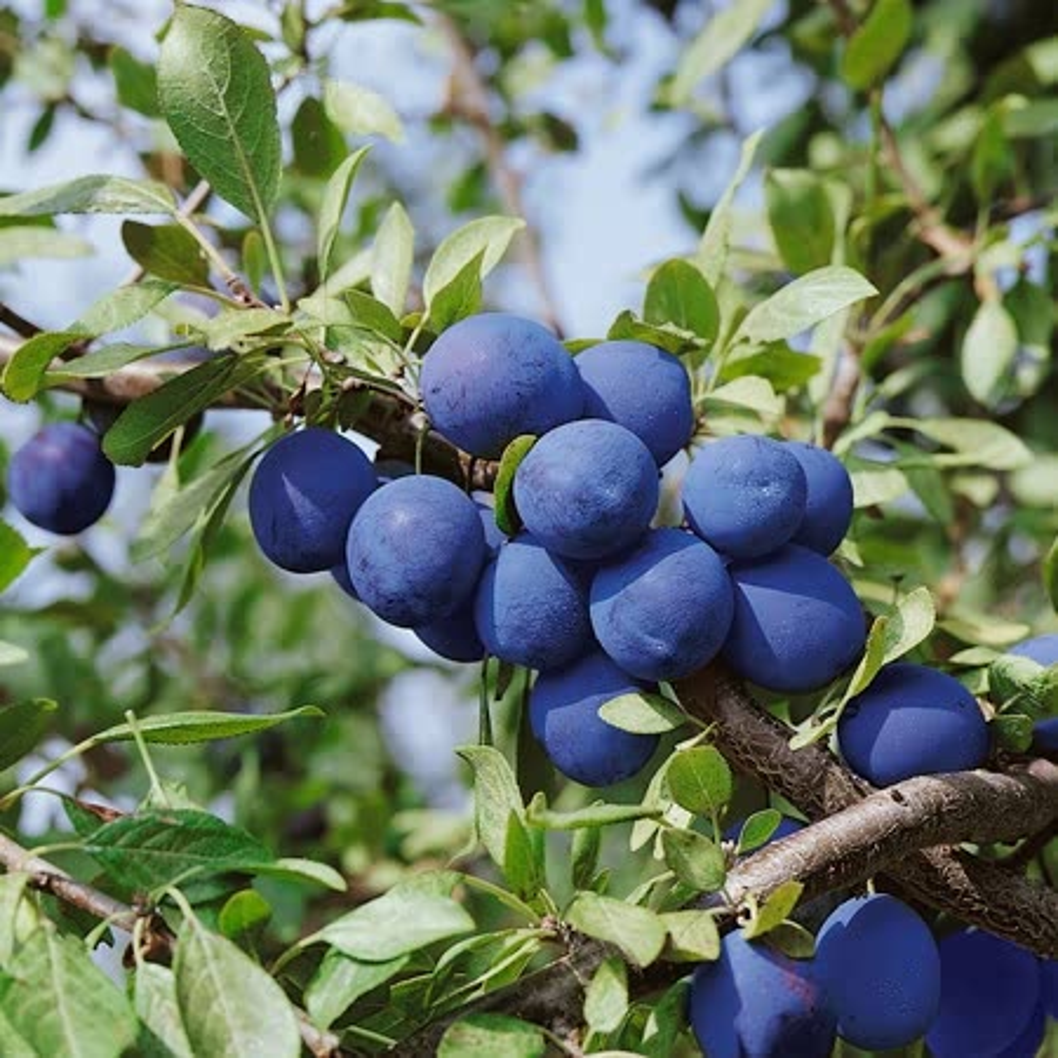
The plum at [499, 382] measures 2.8 centimeters across.
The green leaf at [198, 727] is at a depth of 49.8 centimeters.
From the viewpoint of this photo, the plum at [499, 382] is 50.6 centimeters away.
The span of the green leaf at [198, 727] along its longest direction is 4.5 centimeters.
